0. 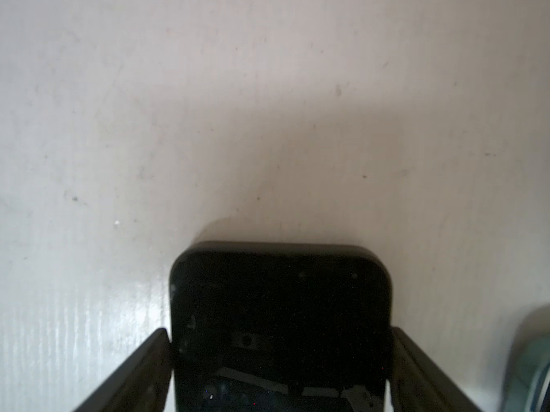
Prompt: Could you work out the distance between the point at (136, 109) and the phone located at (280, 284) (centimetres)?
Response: About 7.2 cm.

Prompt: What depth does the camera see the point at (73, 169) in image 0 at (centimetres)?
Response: It's 9.4 cm away.

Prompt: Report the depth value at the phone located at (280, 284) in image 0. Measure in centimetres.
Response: Around 8.5 cm.

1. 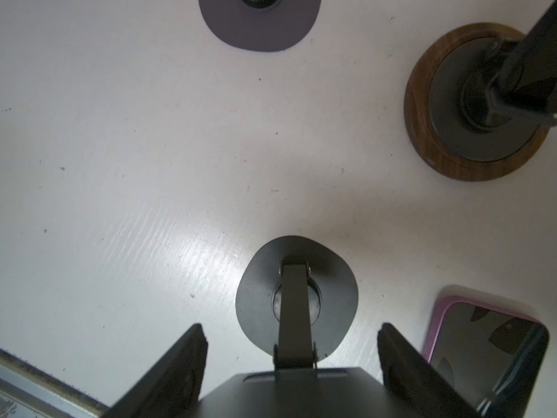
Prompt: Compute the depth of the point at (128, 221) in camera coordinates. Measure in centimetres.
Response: Approximately 17.5 cm.

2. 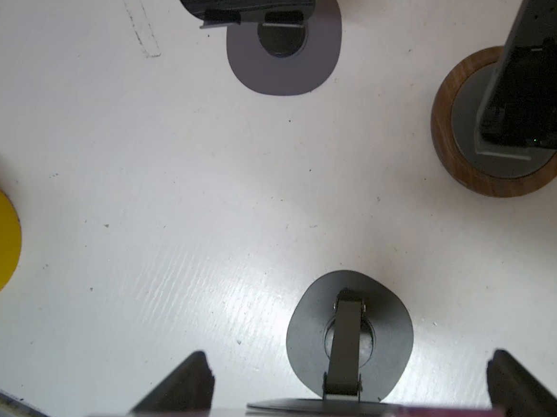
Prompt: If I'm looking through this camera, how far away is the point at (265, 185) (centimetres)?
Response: About 22.9 cm.

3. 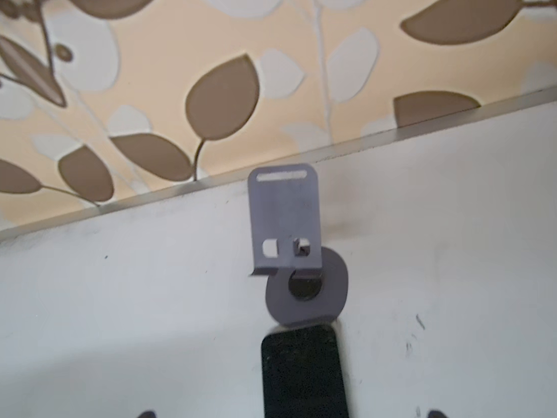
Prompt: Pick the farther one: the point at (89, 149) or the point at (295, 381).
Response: I think the point at (89, 149).

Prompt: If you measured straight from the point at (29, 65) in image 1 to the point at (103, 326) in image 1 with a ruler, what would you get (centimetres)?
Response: About 18.1 cm.

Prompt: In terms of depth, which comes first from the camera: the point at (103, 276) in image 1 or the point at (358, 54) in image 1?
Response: The point at (358, 54) in image 1, I think.

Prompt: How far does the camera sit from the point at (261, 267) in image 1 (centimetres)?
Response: 16.8 cm from the camera.

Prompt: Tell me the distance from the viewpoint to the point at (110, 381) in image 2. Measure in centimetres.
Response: Roughly 26.6 cm.

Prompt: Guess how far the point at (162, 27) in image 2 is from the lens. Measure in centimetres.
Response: Roughly 24.7 cm from the viewpoint.

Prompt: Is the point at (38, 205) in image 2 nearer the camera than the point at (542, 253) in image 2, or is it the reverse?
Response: The point at (542, 253) in image 2 is closer.

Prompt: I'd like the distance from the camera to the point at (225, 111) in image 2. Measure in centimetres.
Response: Somewhere near 23.6 cm.

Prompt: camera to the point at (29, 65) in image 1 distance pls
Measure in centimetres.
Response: Roughly 17.3 cm from the viewpoint.

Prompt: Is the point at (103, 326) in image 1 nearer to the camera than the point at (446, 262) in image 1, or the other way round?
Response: The point at (446, 262) in image 1 is closest.

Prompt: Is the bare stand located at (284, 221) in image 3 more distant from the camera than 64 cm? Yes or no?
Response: No.

